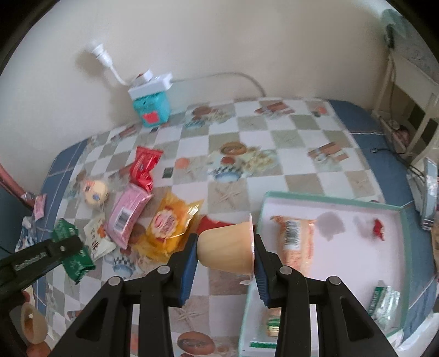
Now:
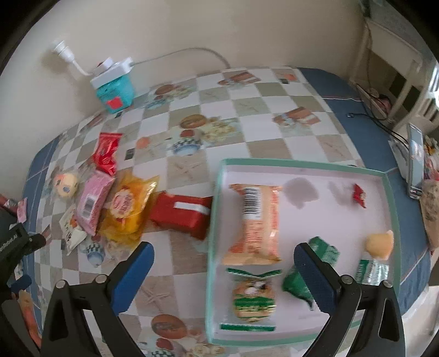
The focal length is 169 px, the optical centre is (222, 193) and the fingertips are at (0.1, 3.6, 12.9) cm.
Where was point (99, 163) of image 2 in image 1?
[136, 177]
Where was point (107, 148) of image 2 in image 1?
[147, 164]
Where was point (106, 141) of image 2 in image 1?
[146, 156]
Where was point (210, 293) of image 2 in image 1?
[247, 313]
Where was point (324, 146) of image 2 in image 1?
[352, 182]
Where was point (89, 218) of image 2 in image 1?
[122, 232]
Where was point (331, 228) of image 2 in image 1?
[353, 259]
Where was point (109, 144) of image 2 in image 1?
[149, 160]
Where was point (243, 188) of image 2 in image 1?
[284, 221]
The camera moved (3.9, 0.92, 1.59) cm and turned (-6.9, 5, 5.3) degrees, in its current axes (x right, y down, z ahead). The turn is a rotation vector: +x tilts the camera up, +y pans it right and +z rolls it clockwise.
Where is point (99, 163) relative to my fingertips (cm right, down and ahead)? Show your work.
Match in image 1: (136, 177)
Lens distortion: too large to triangulate
Depth by eye ≈ 23.6 cm
Right of the camera ≈ -21.7 cm
Down from the camera ≈ -5.3 cm
Offset = (right, down, depth) − fingertips = (-21.7, -5.3, 23.6) − (0.1, 3.6, 12.9) = (-21.8, -8.9, 10.7) cm
Would the fingertips close on that exact spot? no
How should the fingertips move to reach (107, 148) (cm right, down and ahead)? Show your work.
Match in image 1: (147, 164)
Lens distortion: too large to triangulate
Depth by eye ≈ 23.5 cm
Right of the camera ≈ -19.8 cm
Down from the camera ≈ -7.8 cm
Offset = (right, down, depth) − fingertips = (-19.8, -7.8, 23.5) − (0.1, 3.6, 12.9) = (-19.9, -11.4, 10.6) cm
Would the fingertips close on that exact spot? no
